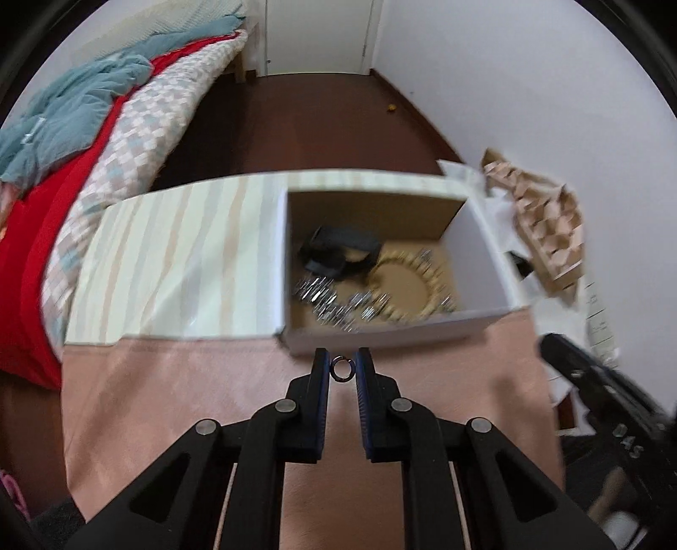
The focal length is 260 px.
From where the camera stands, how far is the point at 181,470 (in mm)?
50

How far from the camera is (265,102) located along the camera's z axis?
1.261m

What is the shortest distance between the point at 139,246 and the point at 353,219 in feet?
0.828

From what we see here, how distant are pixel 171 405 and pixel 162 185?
1076 millimetres

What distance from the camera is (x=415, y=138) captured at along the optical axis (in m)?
1.204

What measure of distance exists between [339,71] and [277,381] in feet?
7.820

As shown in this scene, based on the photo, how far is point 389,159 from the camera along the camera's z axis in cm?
107.0

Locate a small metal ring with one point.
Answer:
(341, 369)

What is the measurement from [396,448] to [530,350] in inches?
10.58

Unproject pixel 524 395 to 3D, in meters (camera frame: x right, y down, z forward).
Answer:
(0.200, 0.117, 0.212)

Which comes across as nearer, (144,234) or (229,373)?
(229,373)

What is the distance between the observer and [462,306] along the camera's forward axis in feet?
0.811

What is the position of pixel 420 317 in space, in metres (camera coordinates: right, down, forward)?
(0.076, 0.028, 0.237)

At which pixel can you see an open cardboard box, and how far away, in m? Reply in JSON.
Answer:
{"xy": [487, 258], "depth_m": 0.205}

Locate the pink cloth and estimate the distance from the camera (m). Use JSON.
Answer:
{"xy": [191, 402], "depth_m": 0.180}

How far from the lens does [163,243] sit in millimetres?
244

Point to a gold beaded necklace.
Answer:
(406,288)

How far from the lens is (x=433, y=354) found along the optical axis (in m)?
0.225

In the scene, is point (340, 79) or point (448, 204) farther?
point (340, 79)

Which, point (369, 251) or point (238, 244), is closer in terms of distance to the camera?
point (369, 251)

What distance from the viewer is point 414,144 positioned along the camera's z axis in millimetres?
1171
